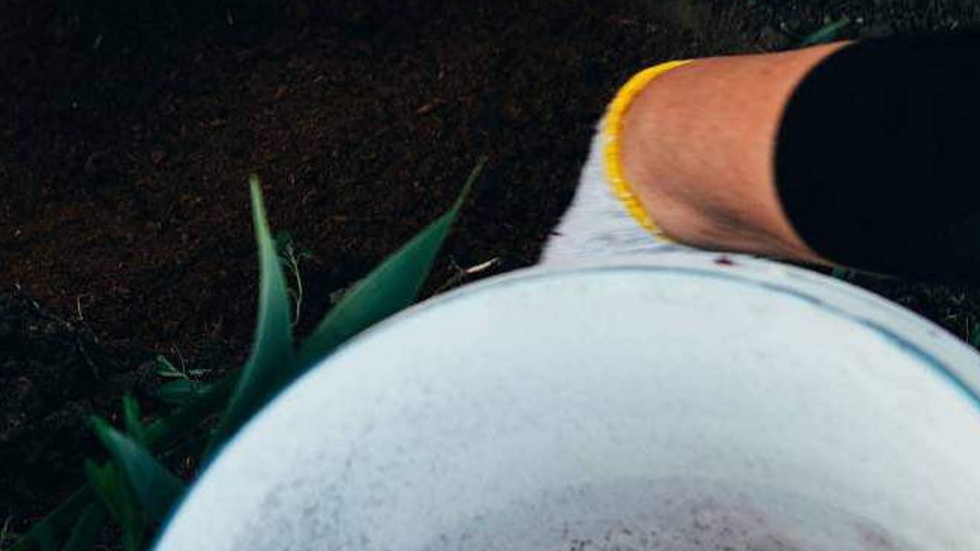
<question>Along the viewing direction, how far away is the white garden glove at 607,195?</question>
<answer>about 1006 mm</answer>
